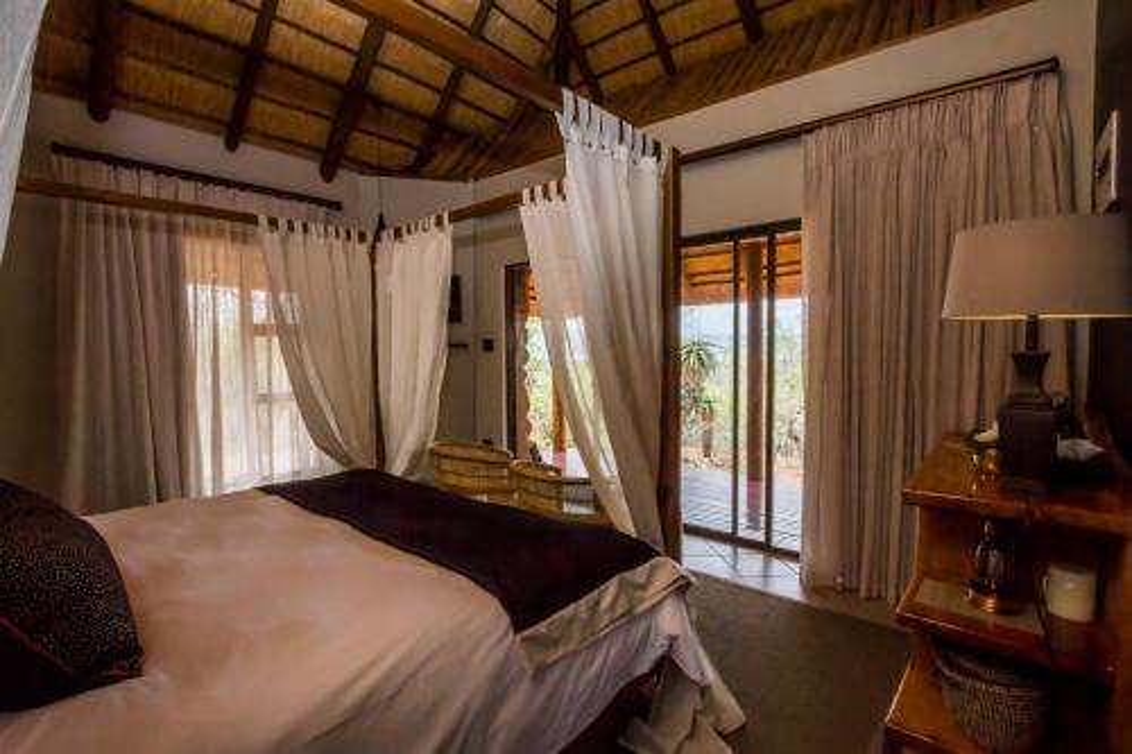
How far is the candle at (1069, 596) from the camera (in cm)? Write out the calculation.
Opposite edges: (1069, 563), (1069, 621)
Physical size ≈ 11.8 cm
Size in the image = 621 - 563 = 58 px
Focal length ≈ 550 px
Depth = focal length × physical size / size in the image = 550 × 11.8 / 58 = 111.9 cm
